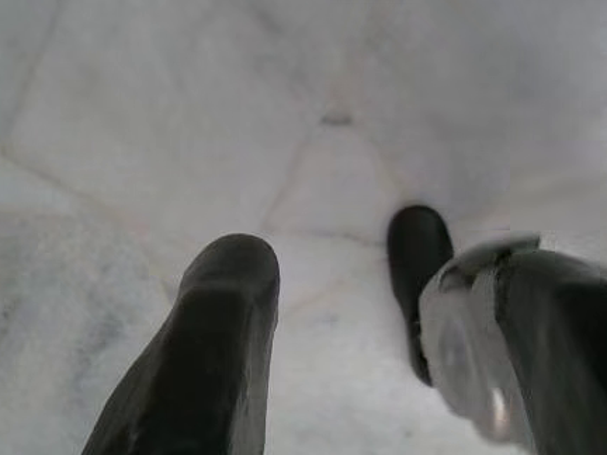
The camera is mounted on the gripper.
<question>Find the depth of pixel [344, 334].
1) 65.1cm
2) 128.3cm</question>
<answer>1)</answer>
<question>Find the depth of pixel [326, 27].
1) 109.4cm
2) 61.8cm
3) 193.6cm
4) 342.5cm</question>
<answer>2)</answer>
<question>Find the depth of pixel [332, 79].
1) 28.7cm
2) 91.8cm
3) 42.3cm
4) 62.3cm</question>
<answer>4)</answer>
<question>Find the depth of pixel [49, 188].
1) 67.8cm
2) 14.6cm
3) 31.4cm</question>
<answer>1)</answer>
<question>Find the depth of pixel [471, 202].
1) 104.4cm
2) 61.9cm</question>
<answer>2)</answer>
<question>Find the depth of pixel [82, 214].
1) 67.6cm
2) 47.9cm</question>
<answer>1)</answer>
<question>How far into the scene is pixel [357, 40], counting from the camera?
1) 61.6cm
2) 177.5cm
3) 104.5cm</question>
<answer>1)</answer>
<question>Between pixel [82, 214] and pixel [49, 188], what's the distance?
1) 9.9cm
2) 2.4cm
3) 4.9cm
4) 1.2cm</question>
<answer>3)</answer>
